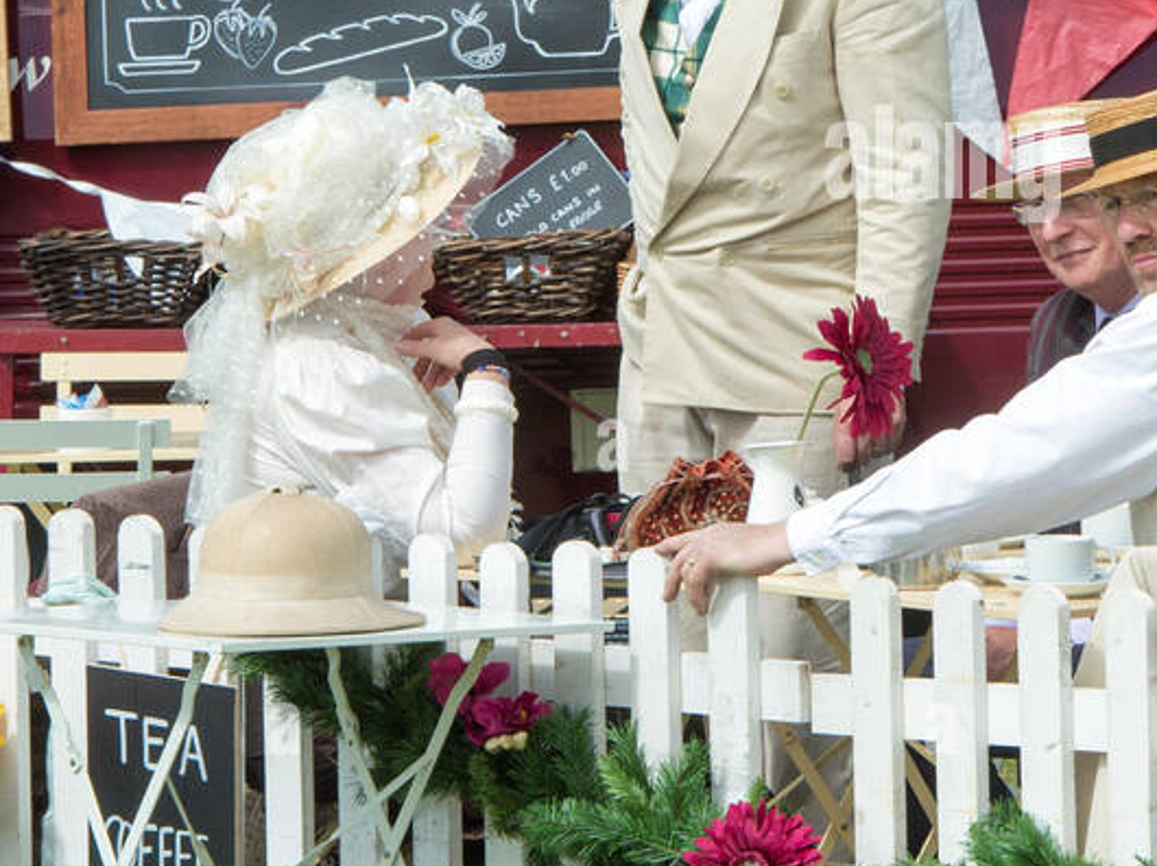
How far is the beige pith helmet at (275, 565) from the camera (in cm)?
921.1
